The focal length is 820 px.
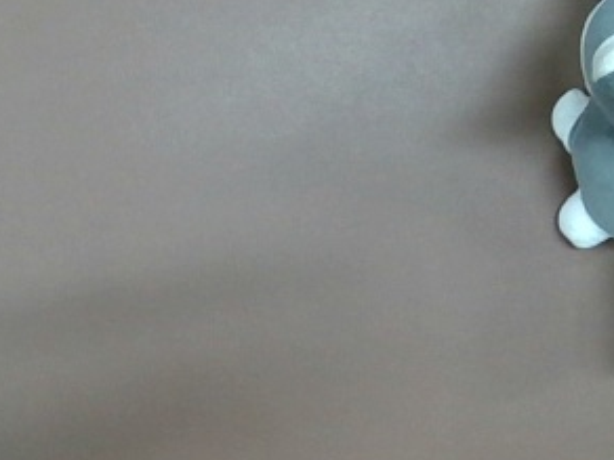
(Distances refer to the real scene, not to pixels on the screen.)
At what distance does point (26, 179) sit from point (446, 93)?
31.2 centimetres

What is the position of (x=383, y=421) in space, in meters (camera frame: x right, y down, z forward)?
(0.059, 0.148, 0.626)

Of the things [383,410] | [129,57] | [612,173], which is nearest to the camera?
[612,173]

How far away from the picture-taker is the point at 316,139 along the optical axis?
602 mm

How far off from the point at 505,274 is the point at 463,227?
1.88 inches

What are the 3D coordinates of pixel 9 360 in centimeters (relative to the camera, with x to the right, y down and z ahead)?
(-22.8, 10.0, 60.1)

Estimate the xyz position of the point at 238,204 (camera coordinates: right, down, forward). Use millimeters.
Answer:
(-51, -18, 603)

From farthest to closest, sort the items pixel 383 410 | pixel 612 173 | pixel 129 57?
pixel 383 410 → pixel 129 57 → pixel 612 173

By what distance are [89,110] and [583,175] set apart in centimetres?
34.9

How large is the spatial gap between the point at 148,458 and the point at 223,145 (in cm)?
24.8

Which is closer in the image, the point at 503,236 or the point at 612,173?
the point at 612,173

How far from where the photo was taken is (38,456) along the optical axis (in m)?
0.609

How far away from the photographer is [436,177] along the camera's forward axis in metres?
0.612

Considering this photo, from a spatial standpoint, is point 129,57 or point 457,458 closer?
point 129,57

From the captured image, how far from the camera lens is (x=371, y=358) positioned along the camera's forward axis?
0.621 m

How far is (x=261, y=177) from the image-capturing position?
60.2 cm

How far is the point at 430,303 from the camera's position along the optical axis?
2.034 ft

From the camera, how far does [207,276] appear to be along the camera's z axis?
0.606 m

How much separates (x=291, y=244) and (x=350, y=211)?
0.163 feet

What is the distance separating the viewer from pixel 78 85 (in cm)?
58.6

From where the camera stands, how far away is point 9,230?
1.941 feet

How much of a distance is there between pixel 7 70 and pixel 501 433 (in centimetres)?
46.0
